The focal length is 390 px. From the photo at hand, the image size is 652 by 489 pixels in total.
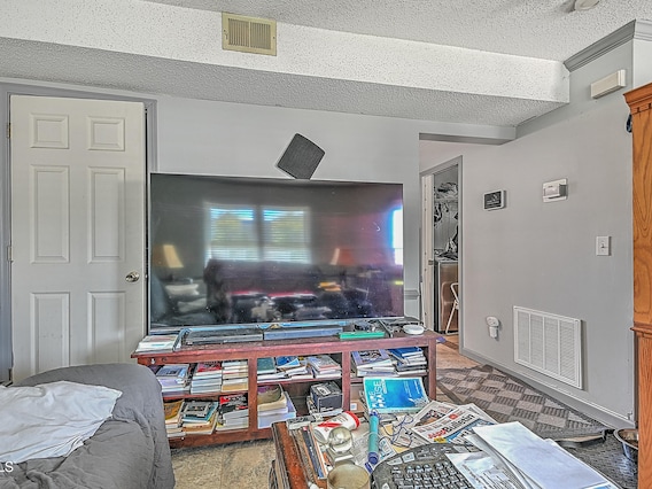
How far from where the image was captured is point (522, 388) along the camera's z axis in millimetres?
2851

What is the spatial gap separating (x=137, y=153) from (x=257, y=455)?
5.97 ft

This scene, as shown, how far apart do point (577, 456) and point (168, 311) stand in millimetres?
1927

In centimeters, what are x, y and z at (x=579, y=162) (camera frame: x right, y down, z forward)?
(159, -52, 248)

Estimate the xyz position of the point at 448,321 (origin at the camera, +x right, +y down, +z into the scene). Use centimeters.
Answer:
(147, 93, 472)

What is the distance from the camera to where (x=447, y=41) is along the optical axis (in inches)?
88.6

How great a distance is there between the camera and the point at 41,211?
7.21ft

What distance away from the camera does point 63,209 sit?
2.23 metres

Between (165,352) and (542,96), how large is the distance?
106 inches

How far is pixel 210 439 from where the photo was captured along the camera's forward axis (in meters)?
2.01

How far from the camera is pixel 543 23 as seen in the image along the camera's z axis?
2.07 metres

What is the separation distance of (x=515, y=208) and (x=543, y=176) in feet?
1.11

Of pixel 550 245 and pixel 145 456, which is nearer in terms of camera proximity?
pixel 145 456

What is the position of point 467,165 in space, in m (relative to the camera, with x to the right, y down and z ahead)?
(1.32, -0.73, 3.64)

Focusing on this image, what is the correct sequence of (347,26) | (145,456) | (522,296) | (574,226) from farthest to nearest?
(522,296), (574,226), (347,26), (145,456)

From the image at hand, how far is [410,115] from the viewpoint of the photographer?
2.75 m

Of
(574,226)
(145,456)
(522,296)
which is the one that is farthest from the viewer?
(522,296)

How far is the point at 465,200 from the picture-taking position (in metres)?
3.71

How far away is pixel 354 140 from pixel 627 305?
1892 millimetres

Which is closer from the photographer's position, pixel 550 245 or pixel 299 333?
pixel 299 333

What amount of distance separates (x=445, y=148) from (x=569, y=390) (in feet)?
7.88

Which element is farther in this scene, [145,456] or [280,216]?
[280,216]

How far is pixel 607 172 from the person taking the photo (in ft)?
7.50
